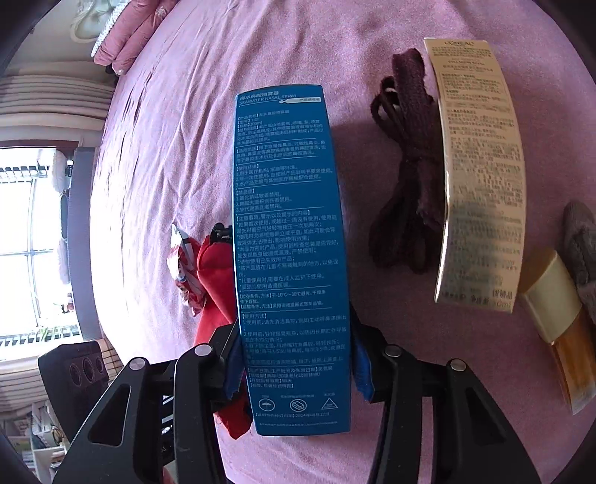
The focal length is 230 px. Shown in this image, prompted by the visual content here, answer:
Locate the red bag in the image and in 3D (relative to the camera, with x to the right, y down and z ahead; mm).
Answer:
(212, 282), at (-53, 20, 135)

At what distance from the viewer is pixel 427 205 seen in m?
0.08

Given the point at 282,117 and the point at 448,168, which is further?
the point at 282,117

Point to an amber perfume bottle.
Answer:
(559, 328)

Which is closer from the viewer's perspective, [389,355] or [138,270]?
[389,355]

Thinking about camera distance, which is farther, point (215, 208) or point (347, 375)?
point (215, 208)

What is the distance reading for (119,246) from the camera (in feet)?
1.43

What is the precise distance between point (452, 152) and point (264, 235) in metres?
0.09

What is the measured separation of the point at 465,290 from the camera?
72 mm

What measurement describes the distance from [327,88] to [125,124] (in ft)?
2.34

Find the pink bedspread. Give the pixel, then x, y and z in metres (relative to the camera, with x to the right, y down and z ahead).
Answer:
[186, 111], at (-0.150, -0.188, 0.242)

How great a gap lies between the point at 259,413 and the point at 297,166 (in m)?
0.11

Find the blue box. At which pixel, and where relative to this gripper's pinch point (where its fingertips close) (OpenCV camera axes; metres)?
(287,223), offset (-0.005, -0.047, -0.038)

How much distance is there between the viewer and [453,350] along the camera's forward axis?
100mm

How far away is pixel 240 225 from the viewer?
0.09 meters

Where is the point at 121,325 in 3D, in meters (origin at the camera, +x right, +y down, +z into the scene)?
(-0.534, 0.230, 0.519)

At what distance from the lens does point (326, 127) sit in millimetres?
93

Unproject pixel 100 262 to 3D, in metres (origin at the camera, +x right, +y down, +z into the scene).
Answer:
(-0.828, 0.051, 0.699)

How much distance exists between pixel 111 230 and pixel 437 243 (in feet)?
2.39

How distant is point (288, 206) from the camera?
9.2cm

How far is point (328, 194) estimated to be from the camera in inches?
3.58
